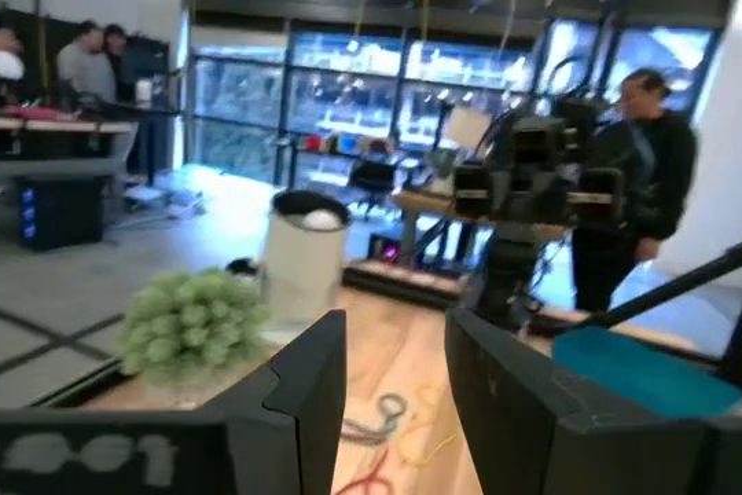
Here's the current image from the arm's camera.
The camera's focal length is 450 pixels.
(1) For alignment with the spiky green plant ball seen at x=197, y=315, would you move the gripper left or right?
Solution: left
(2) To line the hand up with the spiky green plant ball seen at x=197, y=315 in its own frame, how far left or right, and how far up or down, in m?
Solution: left: 0.156 and down: 0.133
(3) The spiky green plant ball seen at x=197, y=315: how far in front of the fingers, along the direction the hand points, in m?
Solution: 0.256
